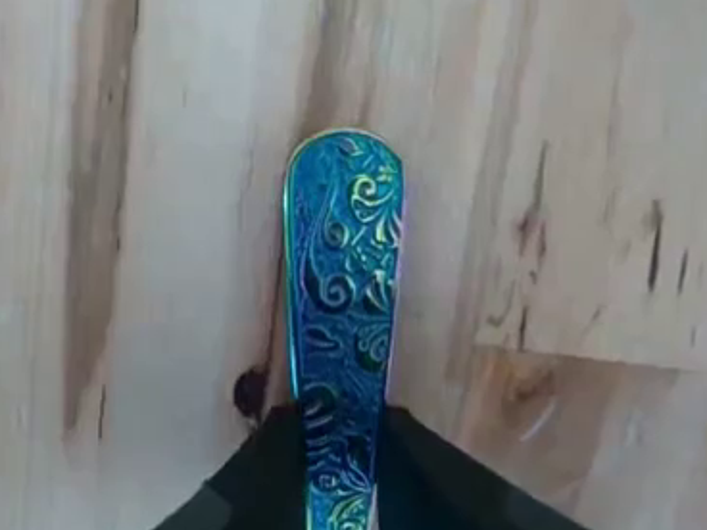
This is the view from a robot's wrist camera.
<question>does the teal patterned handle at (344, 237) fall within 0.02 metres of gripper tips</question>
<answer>no</answer>
